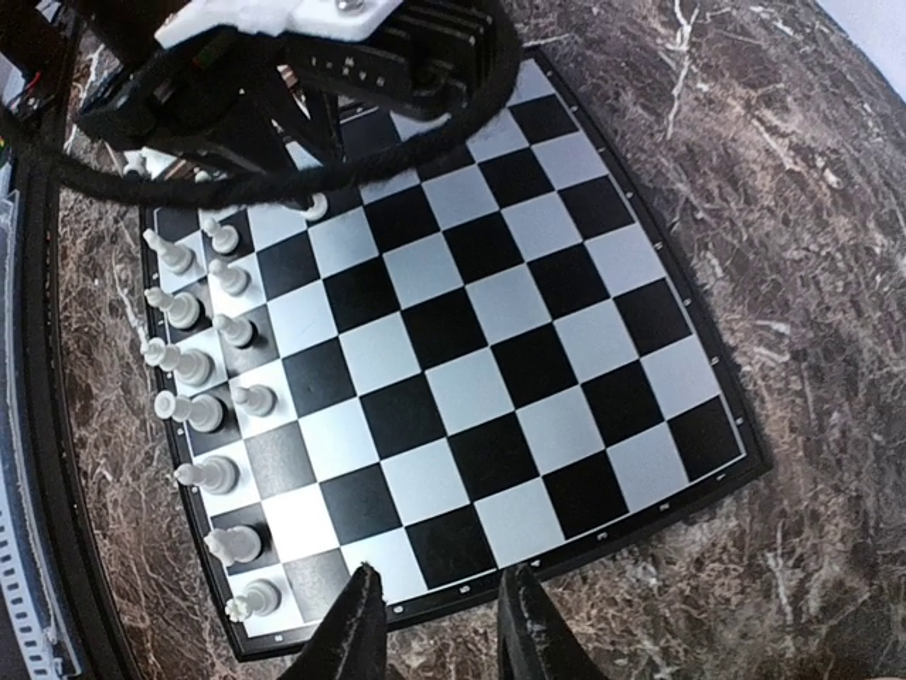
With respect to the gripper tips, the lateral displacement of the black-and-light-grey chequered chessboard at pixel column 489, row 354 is 0.8 in to the right.
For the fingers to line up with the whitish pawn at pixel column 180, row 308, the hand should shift 5.5 in to the left.
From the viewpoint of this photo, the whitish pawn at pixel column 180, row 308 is 9.2 in away.
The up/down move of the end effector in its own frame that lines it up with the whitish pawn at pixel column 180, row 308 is 0.1 in up.
